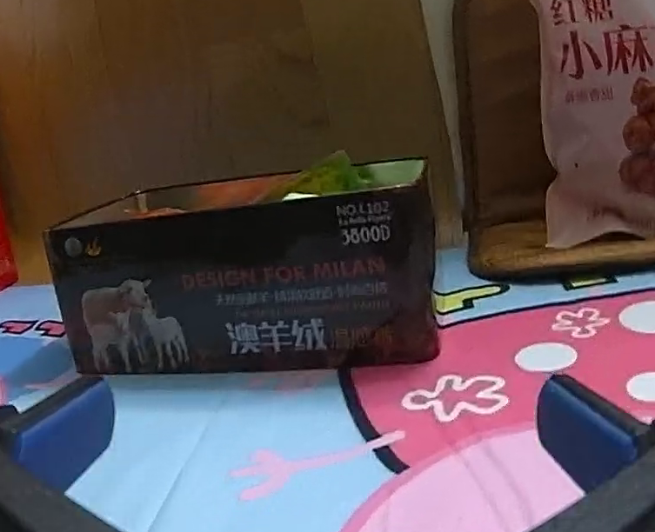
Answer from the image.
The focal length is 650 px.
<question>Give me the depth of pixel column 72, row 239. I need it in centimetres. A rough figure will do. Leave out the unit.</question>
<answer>32</answer>
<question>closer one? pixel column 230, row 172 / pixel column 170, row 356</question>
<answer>pixel column 170, row 356</answer>
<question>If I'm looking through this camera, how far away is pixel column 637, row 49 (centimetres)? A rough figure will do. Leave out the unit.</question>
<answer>36</answer>
